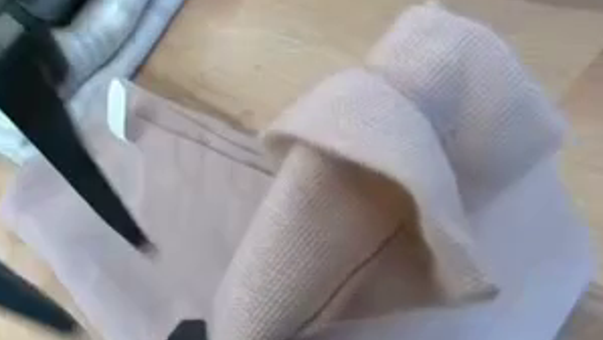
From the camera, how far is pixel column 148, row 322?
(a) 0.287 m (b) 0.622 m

a

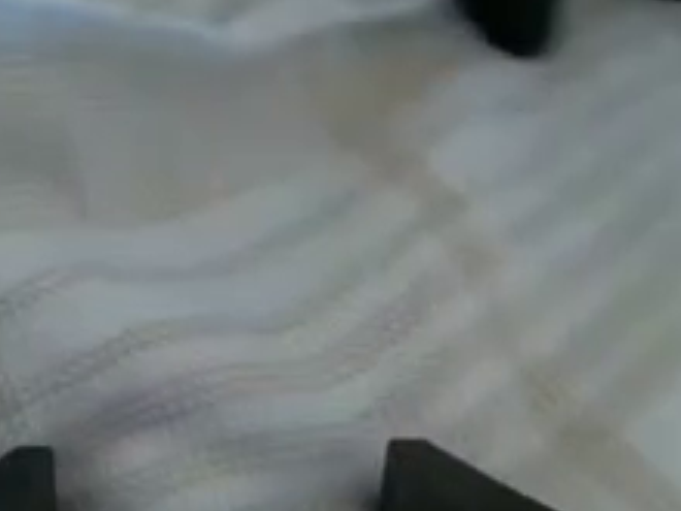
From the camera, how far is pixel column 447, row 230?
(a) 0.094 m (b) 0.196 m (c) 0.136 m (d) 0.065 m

c

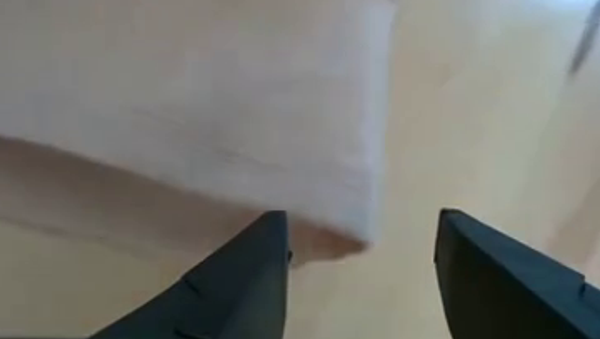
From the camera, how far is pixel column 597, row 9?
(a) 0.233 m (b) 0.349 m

a

